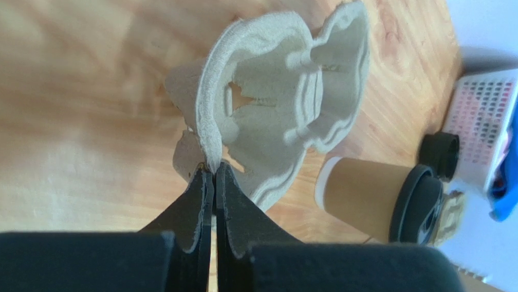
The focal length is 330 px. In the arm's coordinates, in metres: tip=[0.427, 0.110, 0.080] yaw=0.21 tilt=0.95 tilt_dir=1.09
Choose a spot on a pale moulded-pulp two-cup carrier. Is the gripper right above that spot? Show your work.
Pale moulded-pulp two-cup carrier: pixel (270, 66)
Where the gripper would land: (140, 145)
Gap right in the picture ≈ 0.064 m
Gap up in the picture ≈ 0.047 m
Picture right, in the arm's axes = (cos(yaw), sin(yaw)) = (cos(0.21), sin(0.21)) = (0.978, 0.208)
Picture up, in the arm's axes = (-sin(yaw), cos(yaw)) = (-0.208, 0.978)
Move = gap right * picture right + gap up * picture up = 0.064 * (0.978, 0.208) + 0.047 * (-0.208, 0.978) = (0.053, 0.059) m
Target = tip + move = (0.427, 0.110) + (0.053, 0.059) = (0.480, 0.169) m
Distance to move = sqrt(0.053^2 + 0.059^2) = 0.079 m
Lined up (within 0.02 m)? 0.079 >= 0.02, so no
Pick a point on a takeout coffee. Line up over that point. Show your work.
Takeout coffee: pixel (378, 201)
Where the gripper would land: (140, 145)
Gap right in the picture ≈ 0.207 m
Gap up in the picture ≈ -0.074 m
Picture right, in the arm's axes = (cos(yaw), sin(yaw)) = (cos(0.21), sin(0.21)) = (0.978, 0.208)
Picture up, in the arm's axes = (-sin(yaw), cos(yaw)) = (-0.208, 0.978)
Move = gap right * picture right + gap up * picture up = 0.207 * (0.978, 0.208) + (-0.074) * (-0.208, 0.978) = (0.218, -0.029) m
Target = tip + move = (0.427, 0.110) + (0.218, -0.029) = (0.645, 0.081) m
Distance to move = sqrt(0.218^2 + (-0.029)^2) = 0.220 m
Lined up already (within 0.02 m)? 0.220 >= 0.02, so no
